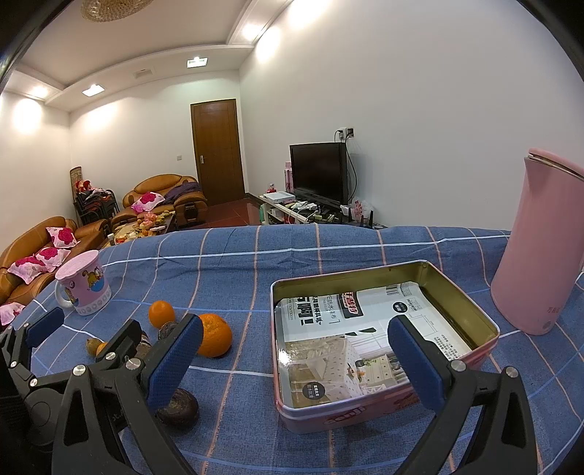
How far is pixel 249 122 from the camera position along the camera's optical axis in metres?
3.393

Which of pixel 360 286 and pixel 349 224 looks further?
pixel 349 224

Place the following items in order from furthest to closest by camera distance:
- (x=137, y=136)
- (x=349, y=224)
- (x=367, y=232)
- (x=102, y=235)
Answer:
(x=137, y=136) → (x=102, y=235) → (x=349, y=224) → (x=367, y=232)

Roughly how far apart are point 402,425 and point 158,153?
4.505m

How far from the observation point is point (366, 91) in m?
1.173

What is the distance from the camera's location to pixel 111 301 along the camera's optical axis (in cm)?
28.3

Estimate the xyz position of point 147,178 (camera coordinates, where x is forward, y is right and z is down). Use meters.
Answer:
(3.318, -2.700, -1.343)

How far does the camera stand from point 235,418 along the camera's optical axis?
0.460 feet

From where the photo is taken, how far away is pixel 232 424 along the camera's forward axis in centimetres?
13.5

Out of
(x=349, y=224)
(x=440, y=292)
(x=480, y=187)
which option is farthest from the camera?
(x=349, y=224)

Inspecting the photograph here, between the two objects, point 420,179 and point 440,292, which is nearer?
point 440,292

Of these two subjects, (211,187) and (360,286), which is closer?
(360,286)

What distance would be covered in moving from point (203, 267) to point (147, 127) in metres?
4.341

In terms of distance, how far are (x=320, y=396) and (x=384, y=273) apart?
0.166 metres

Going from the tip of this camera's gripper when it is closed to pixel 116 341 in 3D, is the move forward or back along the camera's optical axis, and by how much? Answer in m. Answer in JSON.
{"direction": "back", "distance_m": 0.032}

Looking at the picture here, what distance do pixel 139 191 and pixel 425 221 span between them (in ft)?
13.010

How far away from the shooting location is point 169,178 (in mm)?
3288

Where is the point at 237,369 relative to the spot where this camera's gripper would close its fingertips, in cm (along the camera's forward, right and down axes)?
(6.0, -5.6, 7.6)

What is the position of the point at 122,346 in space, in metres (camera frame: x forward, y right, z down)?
(0.098, -0.106, 0.059)

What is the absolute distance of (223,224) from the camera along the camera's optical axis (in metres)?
3.106

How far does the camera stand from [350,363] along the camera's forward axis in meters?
0.188

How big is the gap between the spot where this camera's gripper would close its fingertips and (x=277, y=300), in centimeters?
12.8

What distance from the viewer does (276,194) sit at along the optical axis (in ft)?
7.361

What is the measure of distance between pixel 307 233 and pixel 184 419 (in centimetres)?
27.8

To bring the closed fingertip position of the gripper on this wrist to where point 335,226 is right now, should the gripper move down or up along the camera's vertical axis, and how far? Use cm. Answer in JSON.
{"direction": "up", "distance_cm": 7.4}

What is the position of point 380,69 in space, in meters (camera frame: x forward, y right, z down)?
(0.990, 0.546, -1.151)

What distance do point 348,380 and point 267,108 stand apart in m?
3.247
